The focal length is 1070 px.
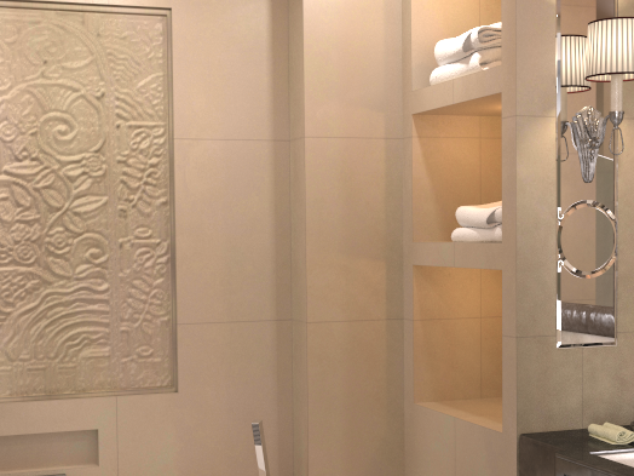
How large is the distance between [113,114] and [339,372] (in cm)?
119

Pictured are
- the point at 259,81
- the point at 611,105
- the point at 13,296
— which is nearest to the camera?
the point at 611,105

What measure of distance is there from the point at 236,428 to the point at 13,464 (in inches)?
30.5

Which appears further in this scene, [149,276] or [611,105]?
[149,276]

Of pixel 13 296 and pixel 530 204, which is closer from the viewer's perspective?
pixel 530 204

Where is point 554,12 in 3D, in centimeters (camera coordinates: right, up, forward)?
(69, 65, 317)

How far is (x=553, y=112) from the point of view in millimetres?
3176

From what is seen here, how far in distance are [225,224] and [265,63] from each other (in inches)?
23.1

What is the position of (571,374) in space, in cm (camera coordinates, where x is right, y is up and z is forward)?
(75, -41, 320)

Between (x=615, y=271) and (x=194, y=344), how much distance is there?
1.43m

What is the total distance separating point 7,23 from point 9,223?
0.66 meters

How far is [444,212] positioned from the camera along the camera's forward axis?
382 centimetres

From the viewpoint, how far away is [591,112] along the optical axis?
10.5ft

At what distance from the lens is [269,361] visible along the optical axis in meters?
3.82

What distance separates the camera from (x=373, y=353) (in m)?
3.80

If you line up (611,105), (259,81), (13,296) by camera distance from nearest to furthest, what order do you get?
(611,105)
(13,296)
(259,81)

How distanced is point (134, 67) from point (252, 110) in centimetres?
44

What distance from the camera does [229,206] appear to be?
377 cm

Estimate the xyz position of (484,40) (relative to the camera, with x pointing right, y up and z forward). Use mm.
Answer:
(520, 612, 3390)

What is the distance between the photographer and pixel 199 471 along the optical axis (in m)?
3.73

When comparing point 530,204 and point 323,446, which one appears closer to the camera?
point 530,204

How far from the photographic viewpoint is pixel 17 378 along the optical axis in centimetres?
354

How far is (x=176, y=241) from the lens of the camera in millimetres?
3702
